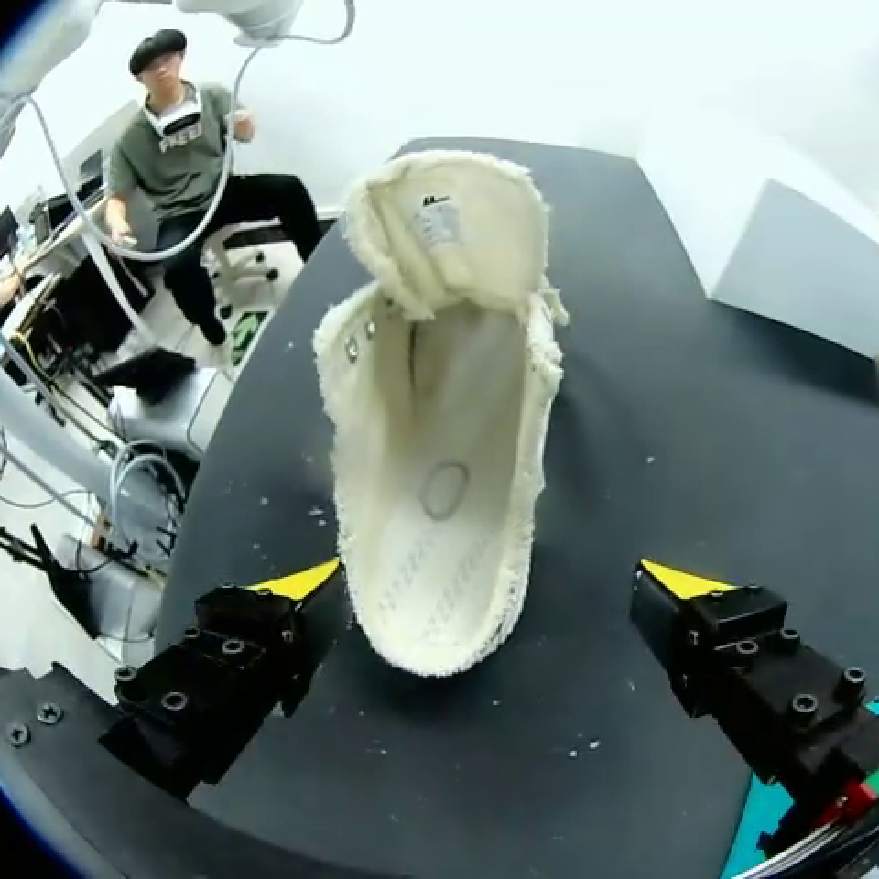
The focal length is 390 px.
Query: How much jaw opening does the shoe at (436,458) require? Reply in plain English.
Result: To grasp the shoe at (436,458), the gripper must open about 0.083 m.
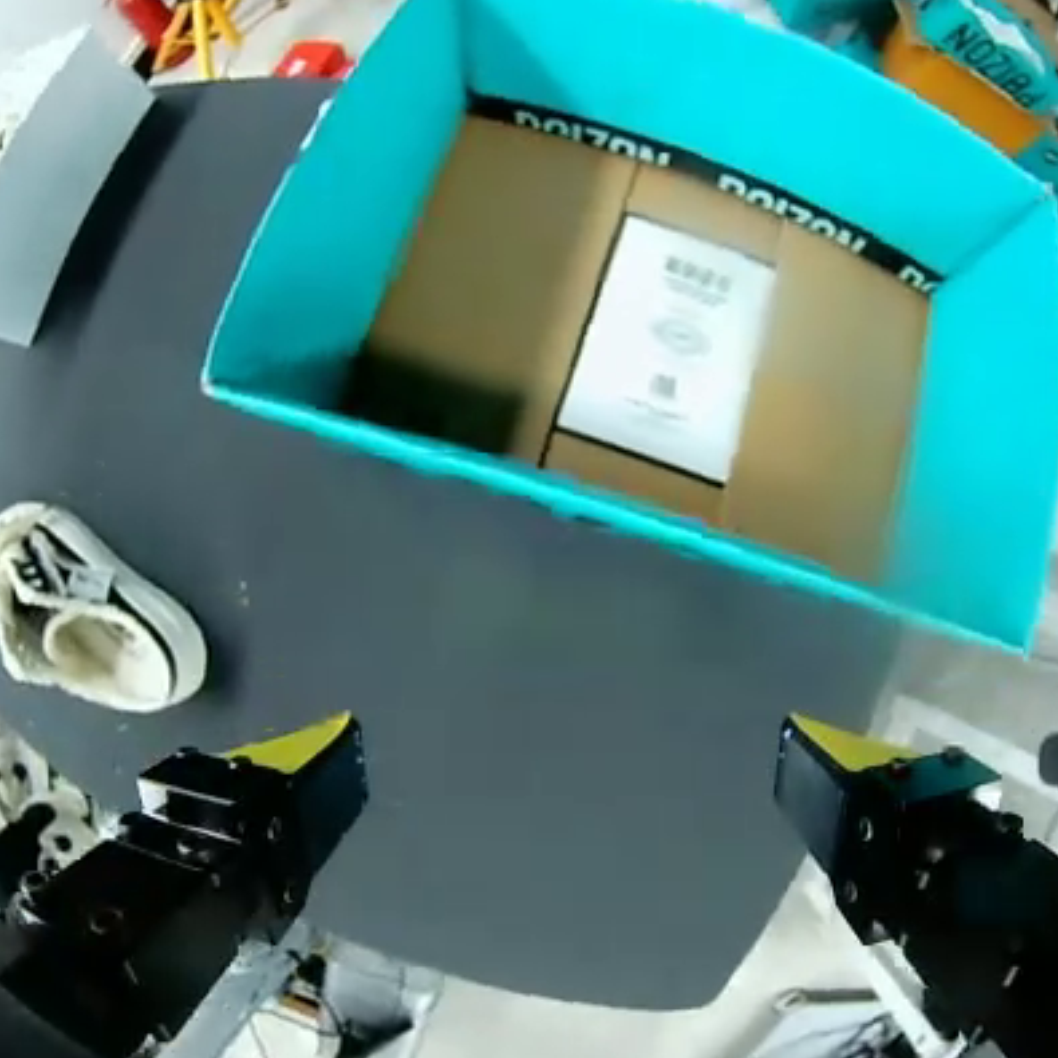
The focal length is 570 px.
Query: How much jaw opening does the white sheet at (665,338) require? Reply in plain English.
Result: To grasp the white sheet at (665,338), the gripper must open about 0.111 m.
